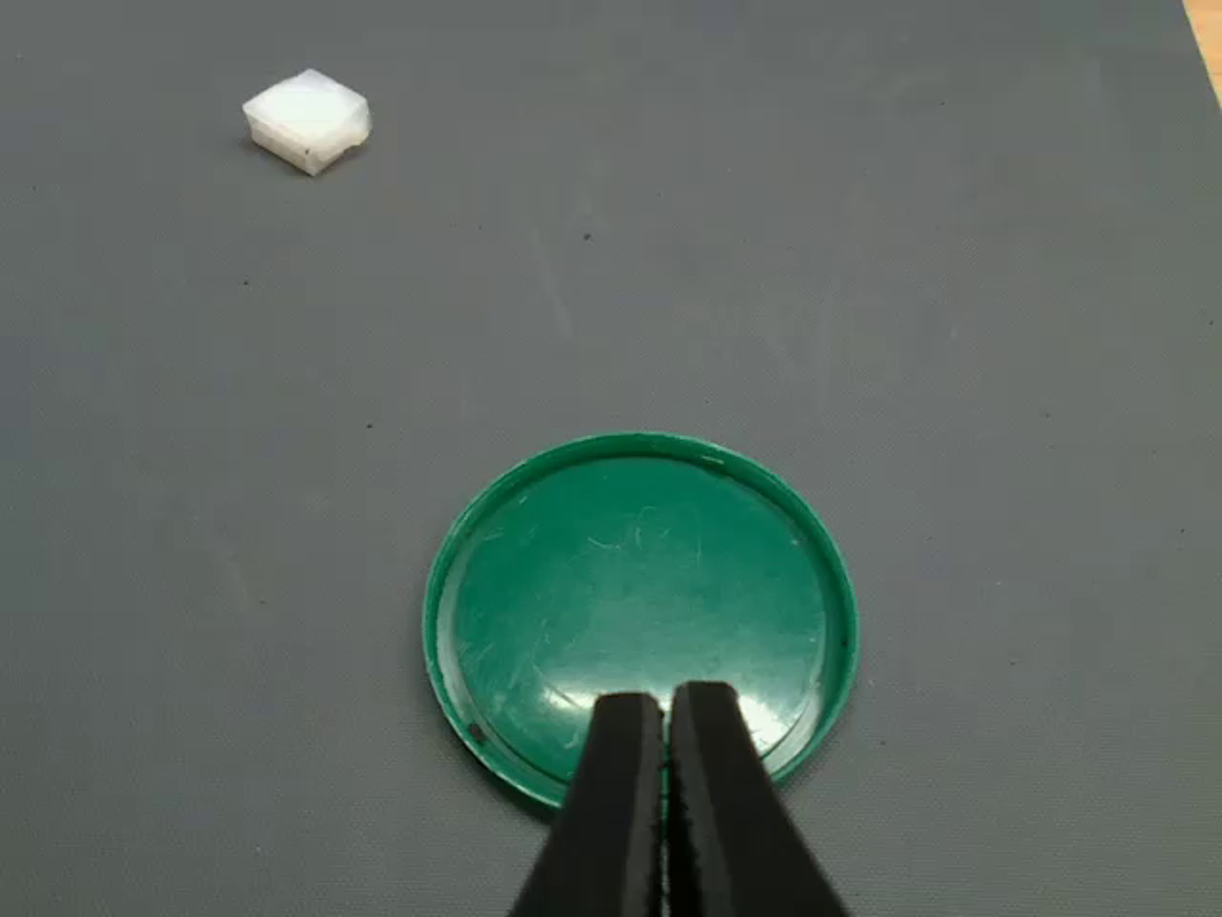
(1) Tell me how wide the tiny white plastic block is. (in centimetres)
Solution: Around 2.9 centimetres
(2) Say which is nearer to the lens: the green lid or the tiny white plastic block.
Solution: The green lid
